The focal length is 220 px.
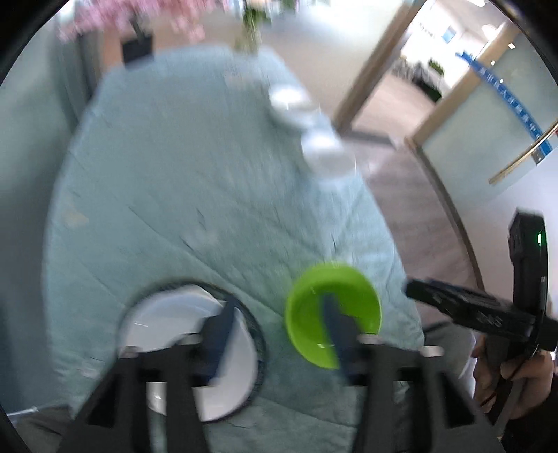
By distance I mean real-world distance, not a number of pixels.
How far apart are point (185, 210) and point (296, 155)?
0.217 meters

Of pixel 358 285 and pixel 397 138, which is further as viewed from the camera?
pixel 397 138

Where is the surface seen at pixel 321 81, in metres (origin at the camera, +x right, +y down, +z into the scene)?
(0.231, -0.870, 0.903)

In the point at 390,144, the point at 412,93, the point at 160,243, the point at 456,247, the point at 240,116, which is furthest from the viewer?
the point at 412,93

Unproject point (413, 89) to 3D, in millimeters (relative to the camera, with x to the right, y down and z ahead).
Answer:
(2880, -3259, 3031)

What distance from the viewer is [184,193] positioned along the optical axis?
282 millimetres

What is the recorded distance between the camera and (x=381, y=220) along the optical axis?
36.0 centimetres

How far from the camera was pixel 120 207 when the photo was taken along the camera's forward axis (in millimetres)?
246

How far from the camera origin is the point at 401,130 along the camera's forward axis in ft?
5.541

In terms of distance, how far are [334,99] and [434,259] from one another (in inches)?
46.40

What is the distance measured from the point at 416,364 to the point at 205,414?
0.734 feet

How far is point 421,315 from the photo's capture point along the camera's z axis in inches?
35.94

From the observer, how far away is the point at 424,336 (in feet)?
0.975

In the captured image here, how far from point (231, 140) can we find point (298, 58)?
81.5 centimetres

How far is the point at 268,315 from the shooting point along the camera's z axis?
0.249 meters

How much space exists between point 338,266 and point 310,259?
5.9 cm

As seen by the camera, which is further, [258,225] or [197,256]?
[258,225]

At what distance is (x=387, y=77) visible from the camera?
2.680 m

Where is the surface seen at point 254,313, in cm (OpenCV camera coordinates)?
(-3.0, 8.7, 24.6)

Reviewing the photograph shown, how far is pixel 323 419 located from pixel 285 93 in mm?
586

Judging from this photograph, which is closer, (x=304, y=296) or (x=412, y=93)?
(x=304, y=296)

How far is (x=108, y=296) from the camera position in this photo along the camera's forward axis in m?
0.200

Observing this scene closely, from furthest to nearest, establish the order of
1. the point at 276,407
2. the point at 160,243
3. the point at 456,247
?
the point at 456,247, the point at 160,243, the point at 276,407
